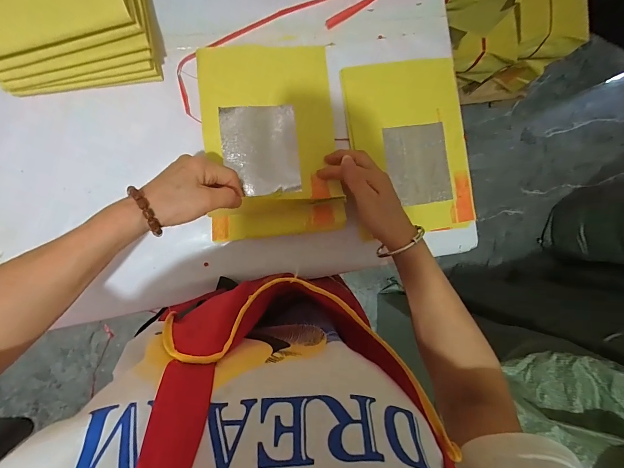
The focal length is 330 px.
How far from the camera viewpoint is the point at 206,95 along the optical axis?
1.263ft

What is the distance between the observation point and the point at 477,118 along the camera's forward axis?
1491mm

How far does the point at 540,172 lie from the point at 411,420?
1.778 m

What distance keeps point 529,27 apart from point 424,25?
824mm

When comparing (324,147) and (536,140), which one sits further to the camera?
(536,140)

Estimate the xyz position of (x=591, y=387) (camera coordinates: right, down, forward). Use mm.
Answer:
(540, 296, 628)

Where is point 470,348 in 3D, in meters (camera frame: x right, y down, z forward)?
(0.156, 0.113, 0.321)

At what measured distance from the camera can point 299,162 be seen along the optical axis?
39.4 centimetres

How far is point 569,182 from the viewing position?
154.3 centimetres

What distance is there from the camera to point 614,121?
1.551 meters

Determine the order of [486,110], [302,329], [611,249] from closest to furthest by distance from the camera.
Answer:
[302,329] → [611,249] → [486,110]

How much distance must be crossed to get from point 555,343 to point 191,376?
775mm

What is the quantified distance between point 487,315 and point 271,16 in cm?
120.1

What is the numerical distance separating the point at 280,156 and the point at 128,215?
7.09 inches

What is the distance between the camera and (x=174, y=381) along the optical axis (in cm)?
16.4

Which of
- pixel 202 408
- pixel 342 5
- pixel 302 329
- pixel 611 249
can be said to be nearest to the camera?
pixel 202 408

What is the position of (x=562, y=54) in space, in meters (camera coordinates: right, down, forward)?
(0.829, -0.593, 1.077)

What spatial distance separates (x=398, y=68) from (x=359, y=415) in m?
0.426

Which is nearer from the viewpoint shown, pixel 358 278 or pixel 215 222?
pixel 215 222

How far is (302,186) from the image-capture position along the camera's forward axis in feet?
1.293

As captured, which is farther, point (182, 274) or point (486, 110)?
point (486, 110)

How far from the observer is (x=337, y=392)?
165 mm

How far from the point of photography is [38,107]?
0.372 m
